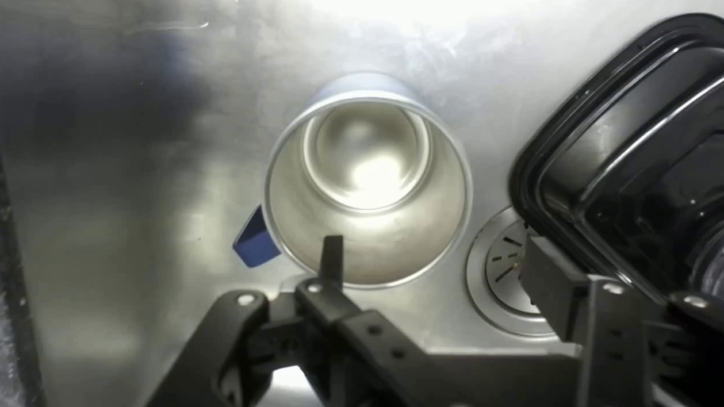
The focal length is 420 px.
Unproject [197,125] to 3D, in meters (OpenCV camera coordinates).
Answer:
(-0.097, -0.046, 0.249)

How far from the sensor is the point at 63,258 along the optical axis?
18.9 centimetres

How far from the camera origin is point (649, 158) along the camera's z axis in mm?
216

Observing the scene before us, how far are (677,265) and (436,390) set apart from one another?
218mm

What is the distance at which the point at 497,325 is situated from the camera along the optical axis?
0.306 metres

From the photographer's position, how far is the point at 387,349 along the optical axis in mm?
87

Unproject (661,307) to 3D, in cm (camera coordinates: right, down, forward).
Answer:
(8.6, 3.0, 12.2)

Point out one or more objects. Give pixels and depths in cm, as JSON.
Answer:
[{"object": "drain", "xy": [501, 279], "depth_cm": 29.2}, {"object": "black container", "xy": [642, 169], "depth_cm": 21.8}]

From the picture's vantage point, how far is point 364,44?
233mm

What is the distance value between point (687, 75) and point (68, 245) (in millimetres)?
311

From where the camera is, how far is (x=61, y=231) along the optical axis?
0.185 metres

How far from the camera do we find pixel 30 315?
0.571 feet

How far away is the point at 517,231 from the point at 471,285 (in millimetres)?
49

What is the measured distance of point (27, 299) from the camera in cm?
17.1

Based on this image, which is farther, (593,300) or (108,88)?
(108,88)

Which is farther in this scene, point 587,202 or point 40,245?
point 587,202

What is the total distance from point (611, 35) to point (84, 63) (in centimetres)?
26.2

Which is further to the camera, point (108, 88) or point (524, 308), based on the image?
point (524, 308)
